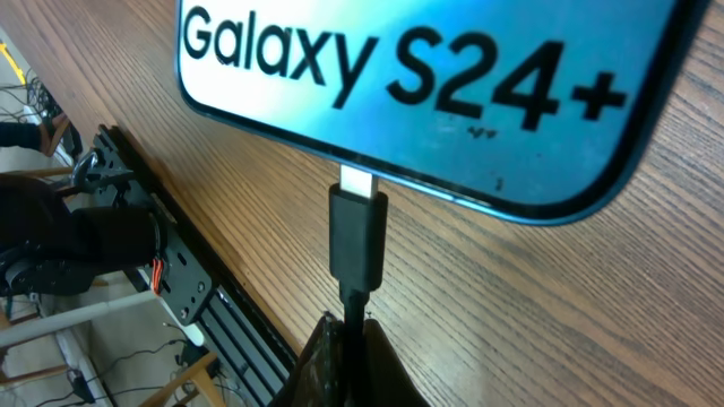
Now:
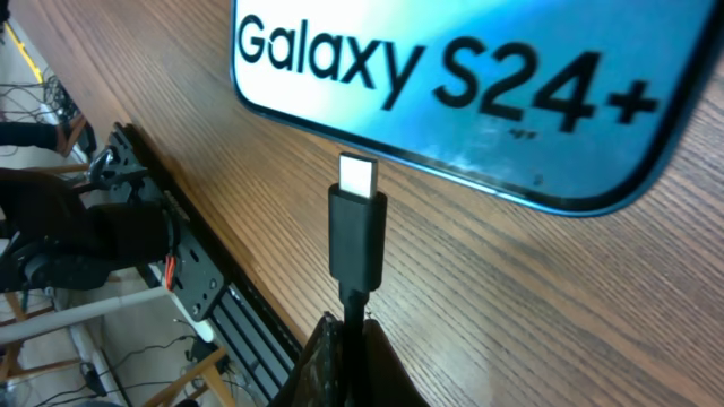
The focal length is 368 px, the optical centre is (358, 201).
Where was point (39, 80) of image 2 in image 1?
[22, 82]
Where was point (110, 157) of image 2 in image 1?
[95, 160]
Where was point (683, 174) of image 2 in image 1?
[663, 173]
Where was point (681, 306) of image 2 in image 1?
[662, 302]
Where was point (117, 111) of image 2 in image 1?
[102, 113]
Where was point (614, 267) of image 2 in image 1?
[598, 264]
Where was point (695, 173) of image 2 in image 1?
[674, 172]
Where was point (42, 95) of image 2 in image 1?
[25, 97]
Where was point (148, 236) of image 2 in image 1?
[135, 240]
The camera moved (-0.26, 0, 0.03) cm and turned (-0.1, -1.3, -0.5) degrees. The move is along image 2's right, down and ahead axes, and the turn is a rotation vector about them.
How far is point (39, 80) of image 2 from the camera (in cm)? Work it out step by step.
Match in image 1: (22, 82)
Lens distortion: small
Without the rotation = (22, 82) rotated by (0.1, 1.3, 0.5) degrees = (38, 81)
Parallax in x = 38 - 39 = -1 px, too small to triangulate
Estimated depth ≈ 212.7 cm
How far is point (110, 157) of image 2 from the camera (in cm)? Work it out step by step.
Match in image 1: (95, 160)
Lens distortion: small
Without the rotation = (95, 160) rotated by (0.1, 1.3, 0.5) degrees = (108, 158)
Parallax in x = 108 - 110 = -2 px, too small to triangulate
Estimated depth ≈ 42.5 cm
